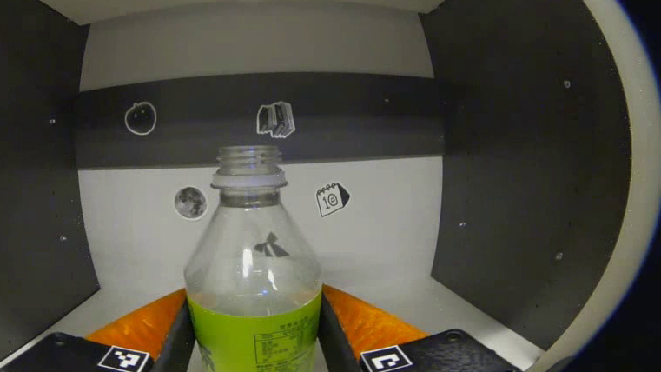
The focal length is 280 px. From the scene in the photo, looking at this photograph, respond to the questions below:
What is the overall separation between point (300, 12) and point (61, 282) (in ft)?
1.48

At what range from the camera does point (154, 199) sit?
0.867ft

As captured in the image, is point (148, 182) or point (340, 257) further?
point (340, 257)

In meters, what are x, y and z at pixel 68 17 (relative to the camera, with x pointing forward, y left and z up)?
(0.152, 0.283, 0.220)

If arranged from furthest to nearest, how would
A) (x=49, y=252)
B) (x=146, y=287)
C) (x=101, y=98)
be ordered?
(x=146, y=287) > (x=101, y=98) > (x=49, y=252)

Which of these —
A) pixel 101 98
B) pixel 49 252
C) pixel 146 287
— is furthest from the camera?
pixel 146 287

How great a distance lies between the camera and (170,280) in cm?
28.3

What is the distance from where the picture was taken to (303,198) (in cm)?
30.9

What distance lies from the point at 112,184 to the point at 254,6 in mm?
293

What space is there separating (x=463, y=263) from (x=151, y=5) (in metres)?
0.50

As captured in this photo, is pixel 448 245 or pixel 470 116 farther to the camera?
pixel 448 245

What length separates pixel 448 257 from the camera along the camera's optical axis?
1.101 ft

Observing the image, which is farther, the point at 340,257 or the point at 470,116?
the point at 340,257

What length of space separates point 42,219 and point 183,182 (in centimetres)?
16.8

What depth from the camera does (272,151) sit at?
11.5 centimetres

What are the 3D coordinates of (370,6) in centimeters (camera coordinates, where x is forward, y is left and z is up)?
(29.0, -6.8, 25.4)

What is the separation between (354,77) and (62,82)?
340 millimetres

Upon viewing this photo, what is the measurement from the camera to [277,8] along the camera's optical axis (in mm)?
266

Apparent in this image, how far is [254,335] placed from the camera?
97 millimetres

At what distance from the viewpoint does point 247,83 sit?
0.27 meters

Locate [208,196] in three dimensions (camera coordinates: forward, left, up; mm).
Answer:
(280, 130, -15)

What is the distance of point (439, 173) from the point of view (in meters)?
0.35

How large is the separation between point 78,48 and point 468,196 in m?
0.51
